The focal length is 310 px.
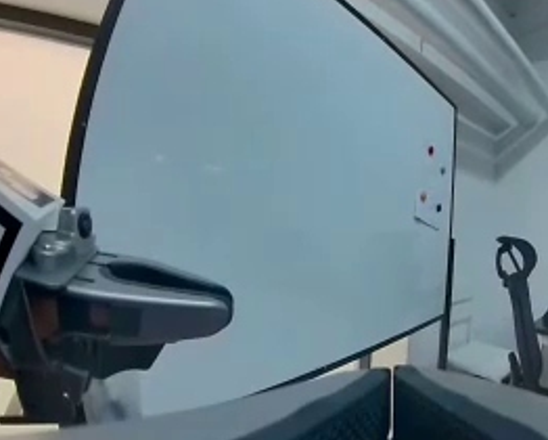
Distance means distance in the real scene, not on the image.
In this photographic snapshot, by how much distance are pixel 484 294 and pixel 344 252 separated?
5.755 feet

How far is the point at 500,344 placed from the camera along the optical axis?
171.6cm

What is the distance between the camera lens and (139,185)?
473 mm

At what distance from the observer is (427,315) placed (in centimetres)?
100.1

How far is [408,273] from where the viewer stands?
0.91m

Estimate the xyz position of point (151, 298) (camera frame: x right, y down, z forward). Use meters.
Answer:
(-0.080, 0.049, 0.209)

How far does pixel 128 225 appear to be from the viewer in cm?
46.6

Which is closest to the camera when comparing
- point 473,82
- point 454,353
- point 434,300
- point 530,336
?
point 530,336

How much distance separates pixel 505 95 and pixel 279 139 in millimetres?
1587

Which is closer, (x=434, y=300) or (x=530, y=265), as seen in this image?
(x=530, y=265)

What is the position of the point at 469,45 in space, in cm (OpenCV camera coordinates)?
(81.5, -81.2, 111.1)

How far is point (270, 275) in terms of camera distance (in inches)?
24.15

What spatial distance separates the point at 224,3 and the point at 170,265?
0.44 metres

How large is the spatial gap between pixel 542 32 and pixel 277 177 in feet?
8.18

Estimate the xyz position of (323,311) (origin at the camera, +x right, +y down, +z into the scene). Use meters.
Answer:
(0.102, 0.205, 0.697)

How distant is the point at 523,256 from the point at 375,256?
589 millimetres

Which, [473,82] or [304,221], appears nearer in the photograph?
[304,221]

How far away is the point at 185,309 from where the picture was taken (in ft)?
0.71

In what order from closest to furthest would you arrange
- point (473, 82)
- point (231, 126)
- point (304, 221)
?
point (231, 126) → point (304, 221) → point (473, 82)

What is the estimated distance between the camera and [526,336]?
72.2 cm

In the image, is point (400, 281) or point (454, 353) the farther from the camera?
point (454, 353)

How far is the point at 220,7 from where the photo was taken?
51.6 cm

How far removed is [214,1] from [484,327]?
7.809 ft
